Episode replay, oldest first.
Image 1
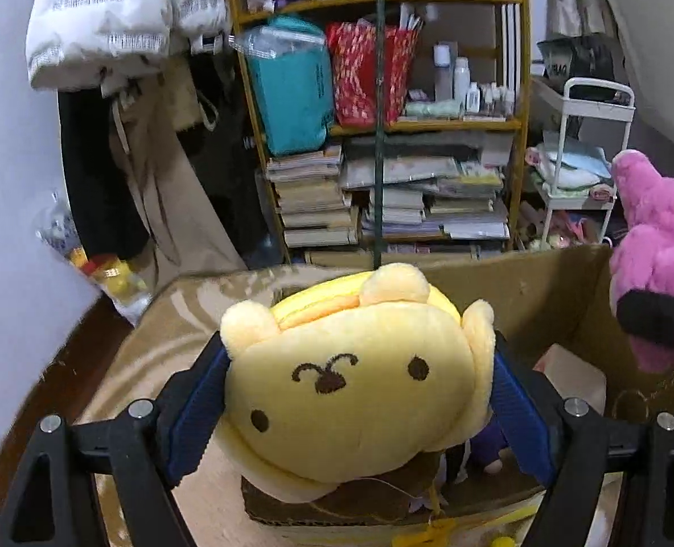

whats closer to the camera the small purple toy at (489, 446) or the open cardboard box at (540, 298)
The small purple toy is the nearer one.
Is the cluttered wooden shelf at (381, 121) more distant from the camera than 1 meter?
no
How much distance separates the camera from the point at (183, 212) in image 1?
Somewhere near 0.879 meters.
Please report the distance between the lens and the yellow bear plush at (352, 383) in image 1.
Roughly 0.090 meters.
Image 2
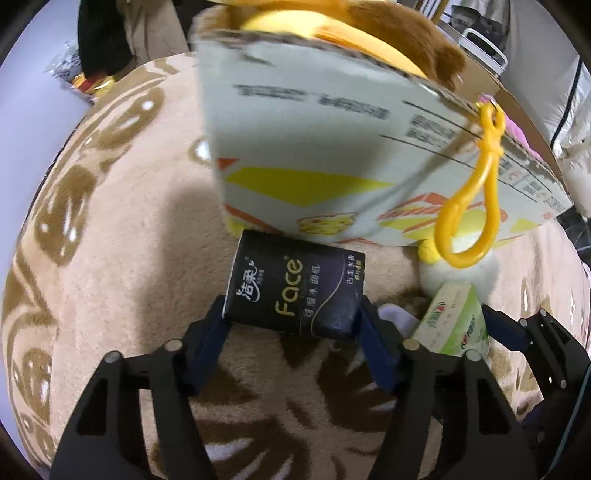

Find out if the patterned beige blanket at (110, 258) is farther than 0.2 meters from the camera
no
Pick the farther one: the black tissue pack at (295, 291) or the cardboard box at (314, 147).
The black tissue pack, by depth.
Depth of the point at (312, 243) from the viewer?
Depth: 0.107 meters.
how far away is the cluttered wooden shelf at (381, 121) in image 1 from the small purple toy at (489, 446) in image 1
Estimated: 0.675 meters.
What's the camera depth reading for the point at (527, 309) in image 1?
0.233 meters or so.
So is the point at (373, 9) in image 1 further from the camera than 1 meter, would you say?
no
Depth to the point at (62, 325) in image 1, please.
0.840 meters or so.
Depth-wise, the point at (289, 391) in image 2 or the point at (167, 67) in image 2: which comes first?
It looks like the point at (289, 391) in image 2 is nearer.
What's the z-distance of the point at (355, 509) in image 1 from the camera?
Estimated at 0.096 meters.
